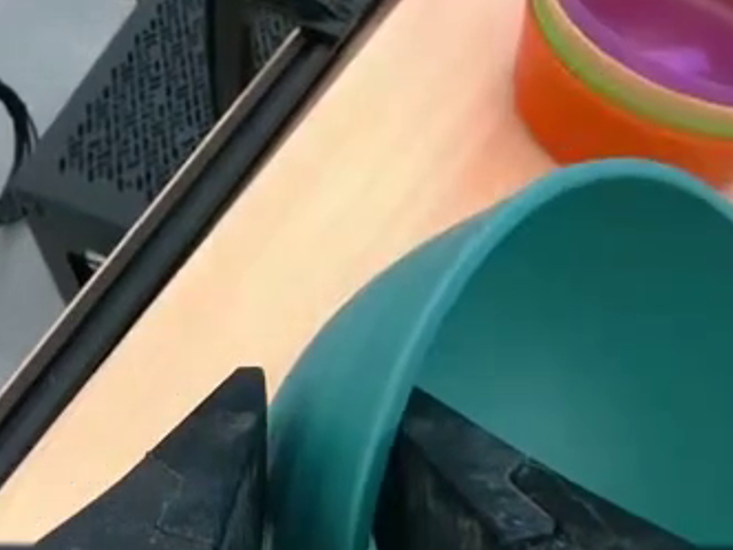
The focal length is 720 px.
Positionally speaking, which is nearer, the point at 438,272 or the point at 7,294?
the point at 438,272

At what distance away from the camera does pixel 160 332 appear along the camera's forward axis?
235 millimetres

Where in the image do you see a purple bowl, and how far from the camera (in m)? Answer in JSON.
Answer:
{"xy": [709, 3], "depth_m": 0.318}

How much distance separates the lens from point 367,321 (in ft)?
0.321

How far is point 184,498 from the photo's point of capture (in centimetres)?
6.4

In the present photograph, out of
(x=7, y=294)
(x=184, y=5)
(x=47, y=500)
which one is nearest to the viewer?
(x=47, y=500)

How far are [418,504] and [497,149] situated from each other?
9.30 inches

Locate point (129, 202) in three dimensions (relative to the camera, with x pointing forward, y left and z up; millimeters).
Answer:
(634, 218, 67)

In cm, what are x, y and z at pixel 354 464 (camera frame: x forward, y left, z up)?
(8.2, 0.2, -2.2)

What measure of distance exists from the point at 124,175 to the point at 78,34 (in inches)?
39.99

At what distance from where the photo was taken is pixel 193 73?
0.721 m

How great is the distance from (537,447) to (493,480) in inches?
3.97

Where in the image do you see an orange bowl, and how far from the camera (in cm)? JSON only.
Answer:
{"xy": [603, 131], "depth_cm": 27.4}

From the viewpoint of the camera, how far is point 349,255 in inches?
10.38

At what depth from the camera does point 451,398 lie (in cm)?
15.6

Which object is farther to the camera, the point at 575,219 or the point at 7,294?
the point at 7,294

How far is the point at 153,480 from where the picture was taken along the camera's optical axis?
0.067 metres

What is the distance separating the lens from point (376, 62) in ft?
1.030

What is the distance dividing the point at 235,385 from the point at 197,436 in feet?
0.061
